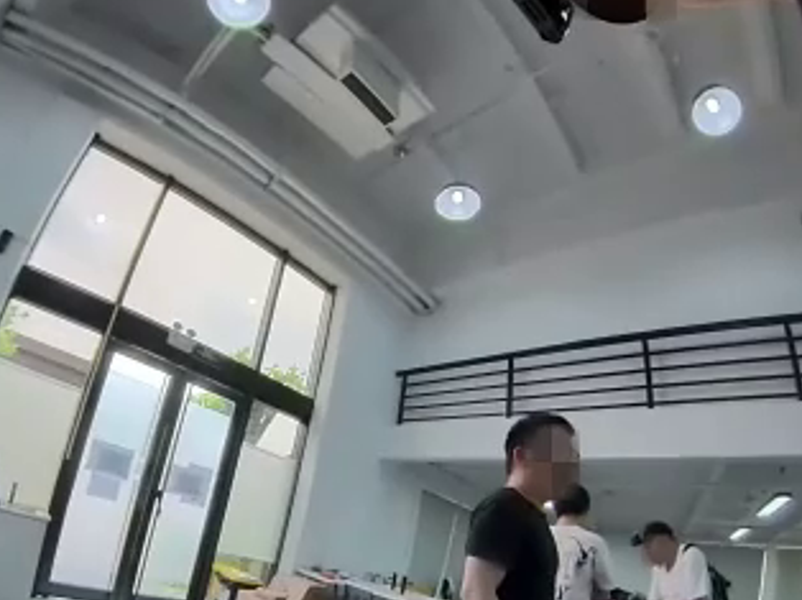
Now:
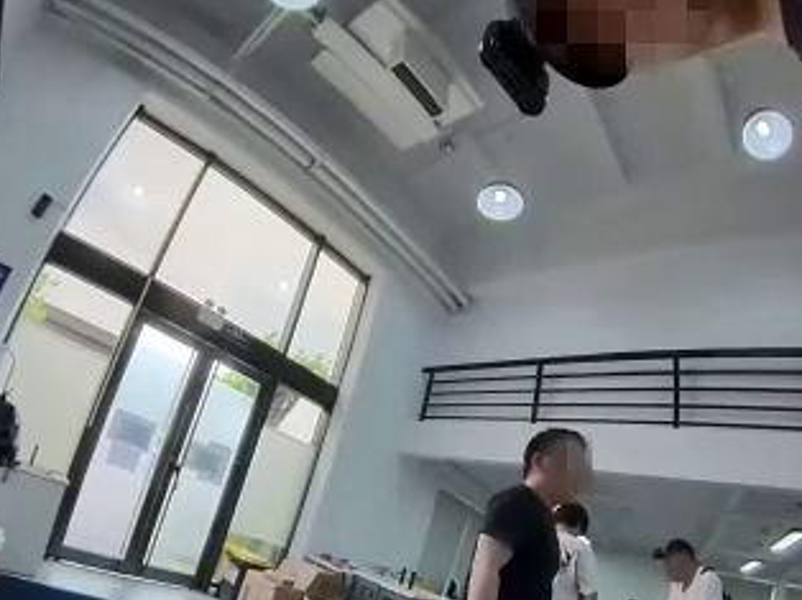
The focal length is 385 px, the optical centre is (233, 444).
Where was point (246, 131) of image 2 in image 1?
[202, 152]
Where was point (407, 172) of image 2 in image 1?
[364, 180]
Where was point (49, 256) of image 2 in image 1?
[15, 291]
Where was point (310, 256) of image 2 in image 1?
[275, 271]
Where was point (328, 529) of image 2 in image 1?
[315, 541]
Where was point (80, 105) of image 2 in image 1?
[36, 137]
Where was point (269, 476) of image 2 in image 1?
[252, 493]
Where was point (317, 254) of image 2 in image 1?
[282, 268]
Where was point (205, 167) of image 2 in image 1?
[165, 190]
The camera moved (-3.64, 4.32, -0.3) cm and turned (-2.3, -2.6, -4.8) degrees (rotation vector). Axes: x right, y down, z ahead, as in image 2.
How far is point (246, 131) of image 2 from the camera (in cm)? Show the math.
In image 1: (202, 152)
Lens distortion: too large to triangulate
Depth ≈ 334.4 cm
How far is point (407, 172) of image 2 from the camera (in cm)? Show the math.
In image 1: (364, 180)
Lens distortion: too large to triangulate
Depth ≈ 417.4 cm
